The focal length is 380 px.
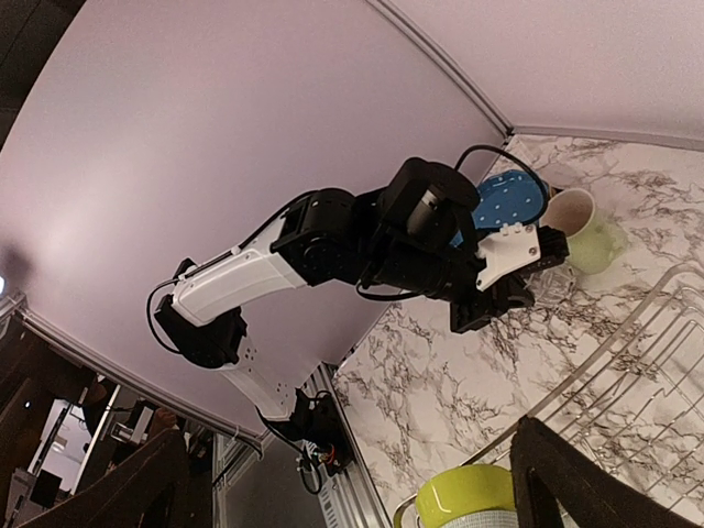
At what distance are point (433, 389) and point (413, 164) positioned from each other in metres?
0.407

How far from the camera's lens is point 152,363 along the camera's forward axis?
0.808 meters

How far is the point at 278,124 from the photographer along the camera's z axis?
730mm

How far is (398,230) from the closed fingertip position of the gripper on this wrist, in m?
0.240

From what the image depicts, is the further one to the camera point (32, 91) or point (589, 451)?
point (32, 91)

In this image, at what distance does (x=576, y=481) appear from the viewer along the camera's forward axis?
6.0 centimetres

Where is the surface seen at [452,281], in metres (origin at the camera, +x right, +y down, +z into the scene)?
(0.105, 0.019, 0.356)

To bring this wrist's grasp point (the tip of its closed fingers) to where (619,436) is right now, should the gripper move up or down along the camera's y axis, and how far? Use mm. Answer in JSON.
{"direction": "down", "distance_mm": 135}

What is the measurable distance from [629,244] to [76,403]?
1.269 meters

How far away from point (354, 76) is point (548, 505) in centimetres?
80.4

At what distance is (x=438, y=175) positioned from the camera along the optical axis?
0.985ft

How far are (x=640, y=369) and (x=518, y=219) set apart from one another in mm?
300

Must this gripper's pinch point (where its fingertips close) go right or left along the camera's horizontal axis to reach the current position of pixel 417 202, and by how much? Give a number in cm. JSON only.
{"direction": "right", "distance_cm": 5.8}

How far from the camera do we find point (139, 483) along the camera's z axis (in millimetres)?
66

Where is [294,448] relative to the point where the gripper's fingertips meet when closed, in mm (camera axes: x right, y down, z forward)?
(-111, 363, 674)

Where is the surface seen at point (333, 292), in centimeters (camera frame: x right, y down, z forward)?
(-2.2, 7.1, 87.2)

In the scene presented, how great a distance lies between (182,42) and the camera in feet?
2.042

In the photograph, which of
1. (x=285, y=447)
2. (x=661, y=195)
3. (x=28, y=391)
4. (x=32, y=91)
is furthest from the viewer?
(x=28, y=391)

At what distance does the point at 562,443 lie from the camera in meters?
0.074

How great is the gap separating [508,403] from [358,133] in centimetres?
59.6

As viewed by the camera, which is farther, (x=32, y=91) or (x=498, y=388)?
(x=32, y=91)

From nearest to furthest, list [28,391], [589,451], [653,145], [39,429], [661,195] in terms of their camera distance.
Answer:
1. [589,451]
2. [661,195]
3. [653,145]
4. [39,429]
5. [28,391]

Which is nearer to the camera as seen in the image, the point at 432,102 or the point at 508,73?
the point at 508,73

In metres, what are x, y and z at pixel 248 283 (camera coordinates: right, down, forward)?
(-0.097, 0.022, 0.378)

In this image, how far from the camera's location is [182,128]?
2.227ft

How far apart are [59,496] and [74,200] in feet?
10.928

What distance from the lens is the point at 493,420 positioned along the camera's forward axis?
1.479 ft
